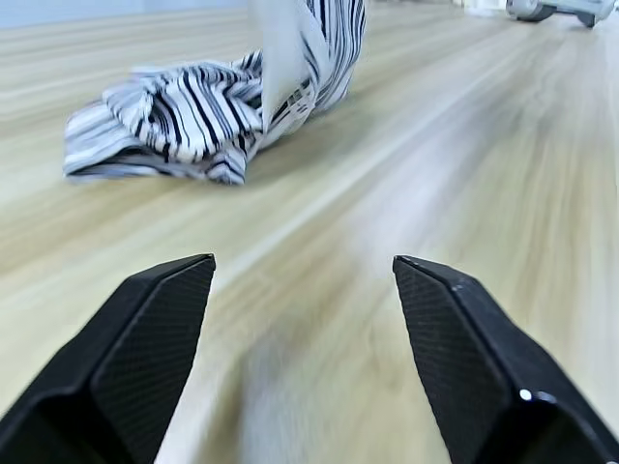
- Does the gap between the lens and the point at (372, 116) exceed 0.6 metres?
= no
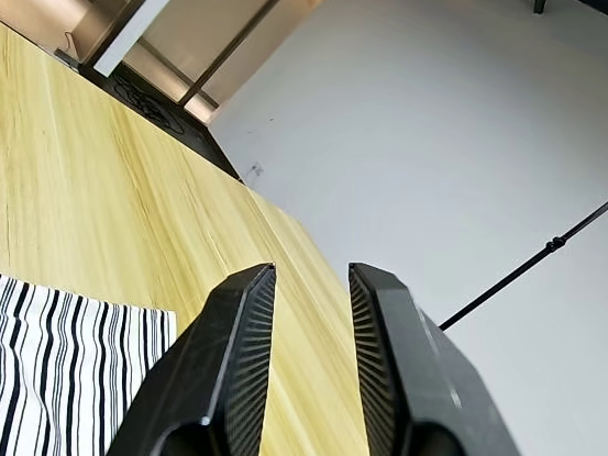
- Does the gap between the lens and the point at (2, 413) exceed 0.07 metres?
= yes
